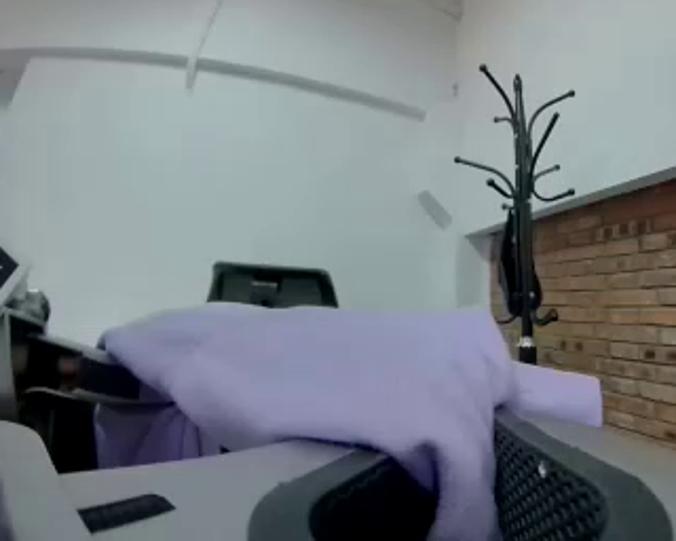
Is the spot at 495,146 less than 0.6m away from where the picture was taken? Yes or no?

No

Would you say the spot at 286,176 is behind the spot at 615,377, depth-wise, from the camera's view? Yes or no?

Yes

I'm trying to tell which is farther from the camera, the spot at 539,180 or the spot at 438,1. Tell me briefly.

The spot at 438,1 is farther.

